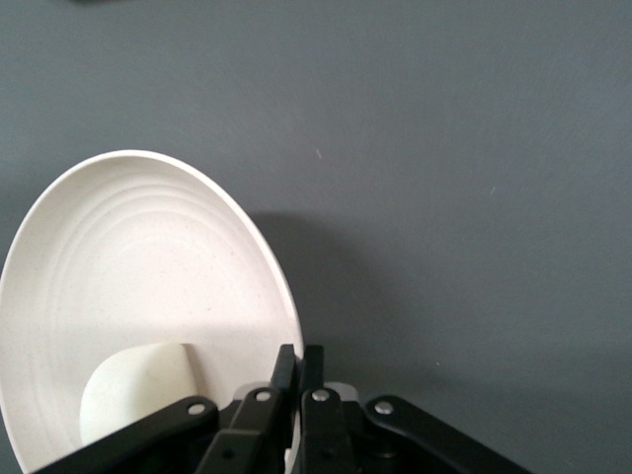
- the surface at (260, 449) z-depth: 9.2 centimetres
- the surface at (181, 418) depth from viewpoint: 10.8 centimetres
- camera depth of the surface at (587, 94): 21.3 centimetres
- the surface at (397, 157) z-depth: 23.8 centimetres
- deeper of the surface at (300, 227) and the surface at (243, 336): the surface at (300, 227)
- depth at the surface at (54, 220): 18.0 centimetres
